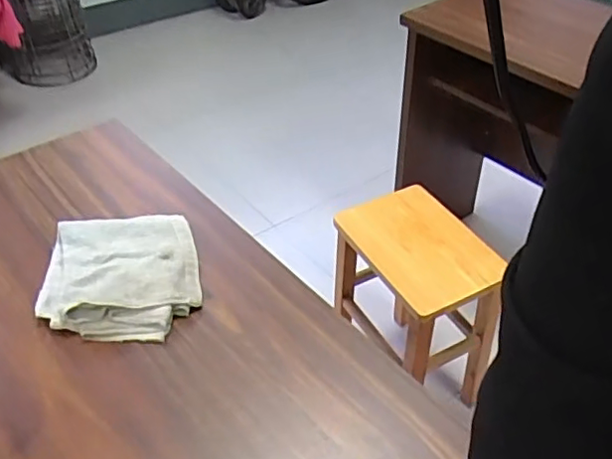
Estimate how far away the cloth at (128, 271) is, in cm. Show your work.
Edges: (35, 301), (202, 301)
True size ≈ 20.2 cm
Size in the image = 202 - 35 = 167 px
Focal length ≈ 620 px
Depth = focal length * true size / size in the image = 620 * 20.2 / 167 = 75.0 cm
